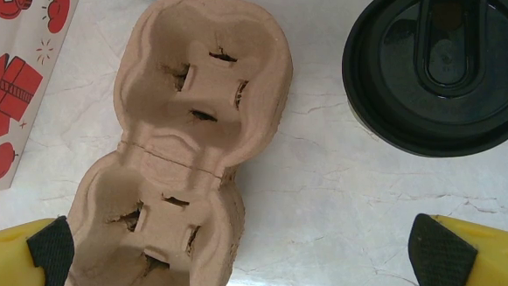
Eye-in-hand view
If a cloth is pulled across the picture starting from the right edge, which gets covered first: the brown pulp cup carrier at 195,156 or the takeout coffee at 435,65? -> The takeout coffee.
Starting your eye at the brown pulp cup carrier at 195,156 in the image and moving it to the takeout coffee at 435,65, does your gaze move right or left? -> Right.
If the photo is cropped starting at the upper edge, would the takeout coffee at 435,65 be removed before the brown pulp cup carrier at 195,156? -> Yes.
